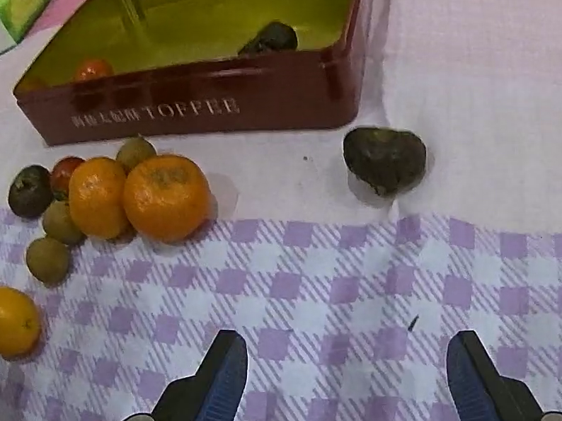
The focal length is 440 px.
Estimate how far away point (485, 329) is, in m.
0.162
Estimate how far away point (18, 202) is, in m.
0.214
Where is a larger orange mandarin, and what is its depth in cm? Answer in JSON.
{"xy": [165, 189], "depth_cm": 18.2}
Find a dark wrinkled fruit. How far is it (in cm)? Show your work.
Position in the image: (389, 160)
Edges: (345, 159), (425, 165)
Apparent size = √((425 - 345)² + (165 - 159)²) = 80 px
Actual size ≈ 3.6 cm
Depth = focal length × actual size / apparent size = 440 × 3.6 / 80 = 19.8 cm
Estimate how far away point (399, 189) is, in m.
0.200
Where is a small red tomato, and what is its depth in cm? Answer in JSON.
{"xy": [94, 67], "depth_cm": 26.2}
